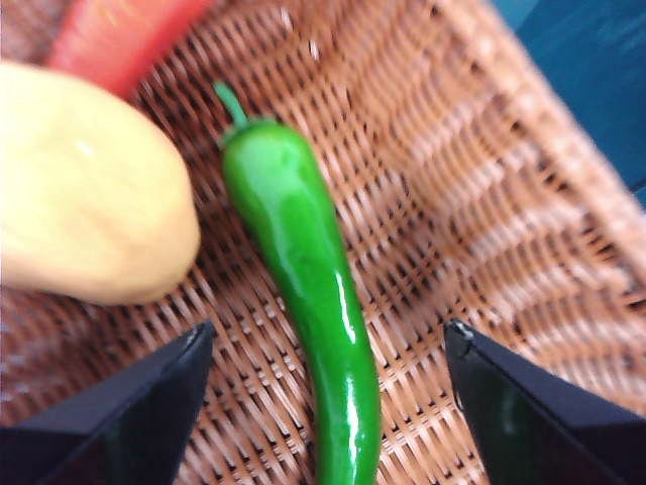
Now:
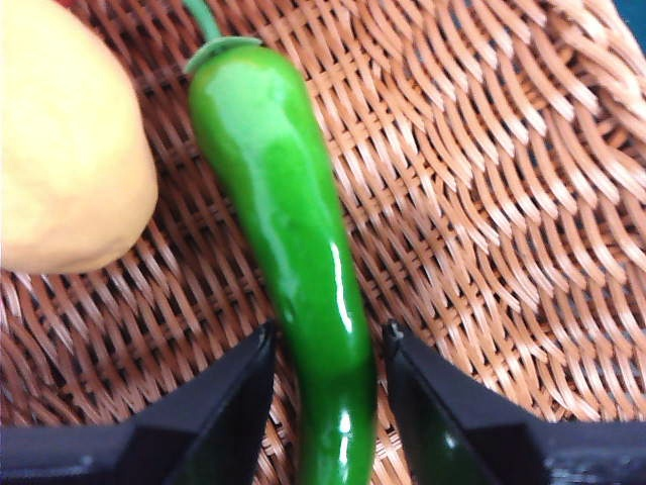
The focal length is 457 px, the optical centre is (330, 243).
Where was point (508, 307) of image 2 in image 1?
[489, 321]
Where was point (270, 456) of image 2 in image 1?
[294, 454]
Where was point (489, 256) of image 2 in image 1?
[470, 278]
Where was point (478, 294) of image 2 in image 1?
[463, 311]
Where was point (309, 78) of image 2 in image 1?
[315, 141]
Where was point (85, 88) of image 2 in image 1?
[151, 166]
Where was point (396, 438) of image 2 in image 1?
[401, 435]
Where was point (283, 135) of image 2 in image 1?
[295, 191]
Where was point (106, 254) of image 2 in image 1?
[161, 288]
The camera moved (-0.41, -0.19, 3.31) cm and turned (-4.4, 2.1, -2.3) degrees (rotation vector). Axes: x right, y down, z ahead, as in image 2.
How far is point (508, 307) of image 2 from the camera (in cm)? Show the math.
In image 1: (489, 321)
Lens distortion: small
Without the rotation = (489, 321) rotated by (4.4, -2.1, 2.3) degrees = (466, 290)
Parallax in x = 466 - 508 = -42 px
Pixels from centre = 466 - 330 = 136 px
Depth = (focal length × move right - pixels from centre × move ahead) / parallax = (457 × (-0.41) - 136 × 3.31) / (-42) = (-187.37 - 450.16) / (-42) = -637.53 / (-42) = 15.2 cm
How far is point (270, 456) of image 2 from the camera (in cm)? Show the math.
In image 1: (294, 454)
Lens distortion: small
Without the rotation = (294, 454) rotated by (4.4, -2.1, 2.3) degrees = (271, 412)
Parallax in y = 412 - 456 = -44 px
Pixels from centre = 412 - 243 = 169 px
Depth = (focal length × move down - pixels from centre × move ahead) / parallax = (457 × (-0.19) - 169 × 3.31) / (-44) = (-86.83 - 559.39) / (-44) = -646.22 / (-44) = 14.7 cm
